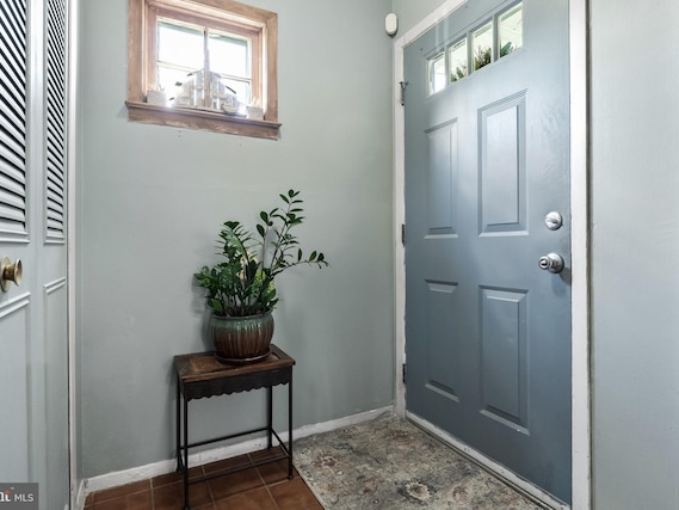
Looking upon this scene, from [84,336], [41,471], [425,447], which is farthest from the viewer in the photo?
[425,447]

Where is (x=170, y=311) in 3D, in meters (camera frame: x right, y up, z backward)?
(-0.74, -0.24, -1.68)

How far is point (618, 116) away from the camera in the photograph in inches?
47.7

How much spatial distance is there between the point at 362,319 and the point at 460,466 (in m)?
0.82

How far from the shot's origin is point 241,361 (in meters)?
1.55

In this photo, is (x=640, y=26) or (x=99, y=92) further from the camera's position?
(x=99, y=92)

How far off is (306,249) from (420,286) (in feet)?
2.05

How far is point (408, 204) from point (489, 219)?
0.54m

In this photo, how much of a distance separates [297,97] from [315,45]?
30 centimetres

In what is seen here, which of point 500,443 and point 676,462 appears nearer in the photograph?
point 676,462

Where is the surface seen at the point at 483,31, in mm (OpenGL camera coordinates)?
(616, 952, -1657)

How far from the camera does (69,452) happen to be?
129 centimetres

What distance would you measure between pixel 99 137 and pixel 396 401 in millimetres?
1942

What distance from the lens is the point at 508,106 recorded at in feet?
5.07

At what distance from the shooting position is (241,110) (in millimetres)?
1850

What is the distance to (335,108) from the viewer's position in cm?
204

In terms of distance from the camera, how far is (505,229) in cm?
157

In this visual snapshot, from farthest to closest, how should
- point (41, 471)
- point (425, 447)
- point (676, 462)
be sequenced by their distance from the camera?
1. point (425, 447)
2. point (676, 462)
3. point (41, 471)

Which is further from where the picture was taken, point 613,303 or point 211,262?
point 211,262

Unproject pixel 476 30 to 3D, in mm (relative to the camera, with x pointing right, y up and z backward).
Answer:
(594, 971, -1681)

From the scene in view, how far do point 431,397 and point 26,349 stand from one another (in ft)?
5.58

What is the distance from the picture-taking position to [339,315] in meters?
2.07

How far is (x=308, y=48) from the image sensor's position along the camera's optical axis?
197cm
